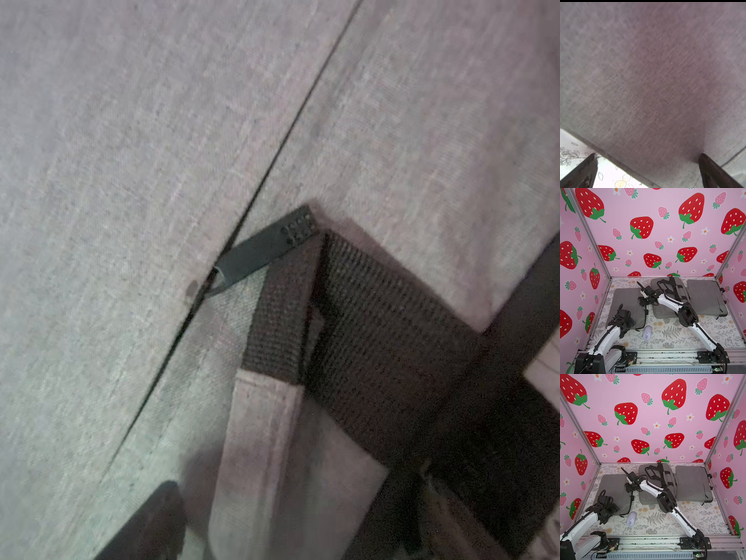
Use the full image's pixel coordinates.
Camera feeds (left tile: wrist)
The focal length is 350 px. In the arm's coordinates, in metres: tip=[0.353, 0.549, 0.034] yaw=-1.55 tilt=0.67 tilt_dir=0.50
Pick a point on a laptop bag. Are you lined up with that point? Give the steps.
Laptop bag: pixel (21, 269)
Going straight down, the gripper lands at: (305, 500)
Gap right in the picture ≈ -0.086 m
Gap up in the picture ≈ 0.063 m
Picture right, in the arm's axes = (cos(yaw), sin(yaw)) = (cos(-1.55), sin(-1.55)) = (0.021, -1.000)
Picture up, in the arm's axes = (-sin(yaw), cos(yaw)) = (1.000, 0.021)
Move = gap right * picture right + gap up * picture up = -0.086 * (0.021, -1.000) + 0.063 * (1.000, 0.021) = (0.061, 0.087) m
New position = tip + move = (0.353, 0.549) + (0.061, 0.087) = (0.414, 0.636) m
Length of the move = sqrt(0.061^2 + 0.087^2) = 0.106 m
Lined up (within 0.02 m)? 0.106 >= 0.02, so no
